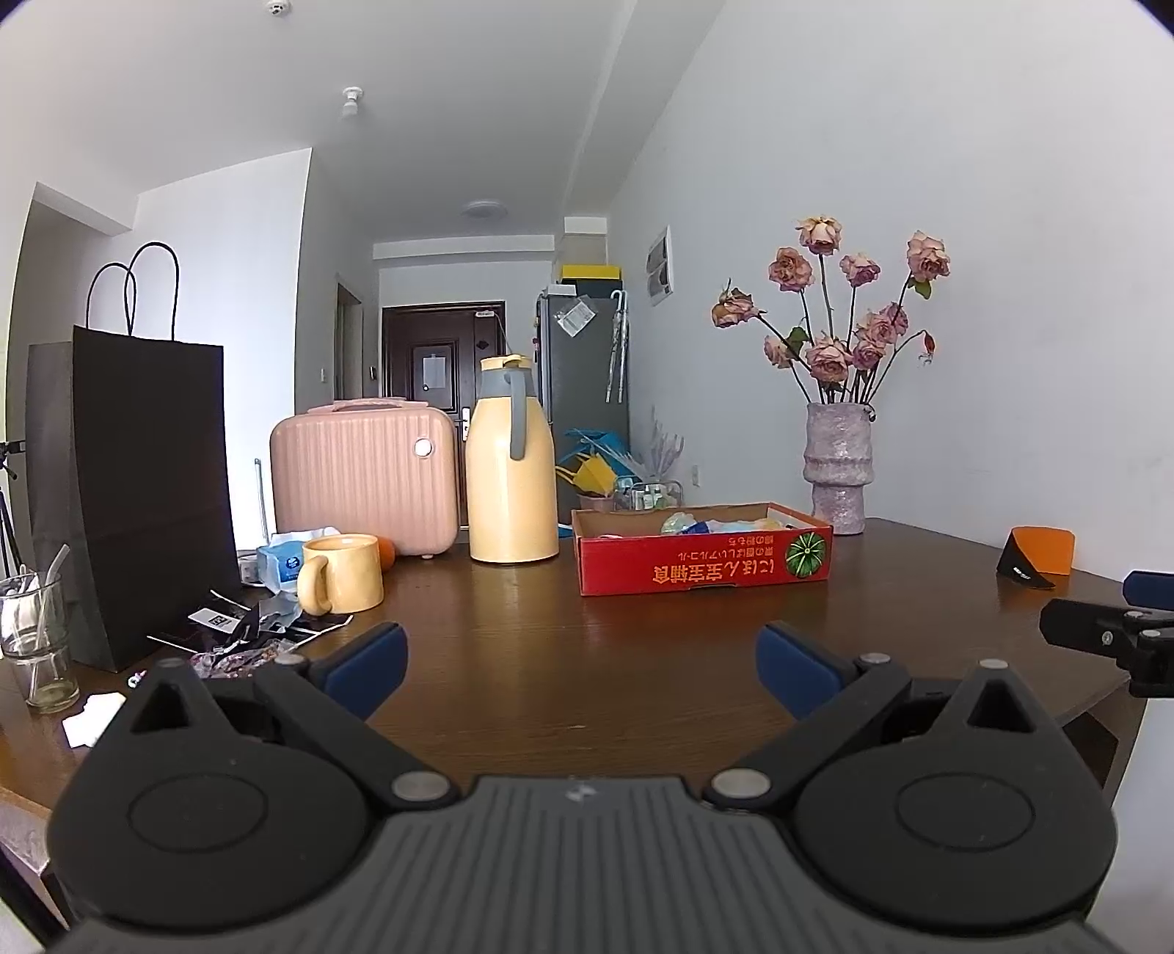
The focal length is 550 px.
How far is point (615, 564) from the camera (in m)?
0.643
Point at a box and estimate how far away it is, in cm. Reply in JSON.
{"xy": [621, 551], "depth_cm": 64.1}
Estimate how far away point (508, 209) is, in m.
3.957
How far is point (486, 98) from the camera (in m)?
2.320
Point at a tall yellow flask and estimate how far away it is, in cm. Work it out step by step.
Position in the image: (511, 445)
Edges: (465, 461), (553, 456)
Span in the image = √((553 − 465)² + (461 − 456)²) = 88 px
Physical span ≈ 13.3 cm
Depth = focal length × physical span / span in the image = 550 × 13.3 / 88 = 83.1 cm
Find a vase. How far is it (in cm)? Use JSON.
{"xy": [837, 459], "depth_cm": 90.9}
